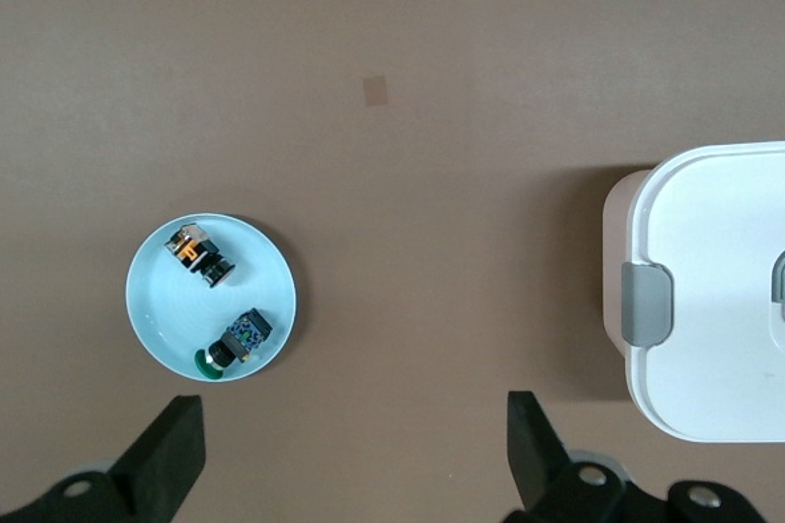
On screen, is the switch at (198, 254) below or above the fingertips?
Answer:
above
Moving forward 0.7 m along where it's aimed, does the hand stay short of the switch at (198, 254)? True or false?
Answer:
false
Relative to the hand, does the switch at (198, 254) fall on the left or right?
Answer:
left
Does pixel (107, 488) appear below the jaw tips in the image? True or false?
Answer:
true
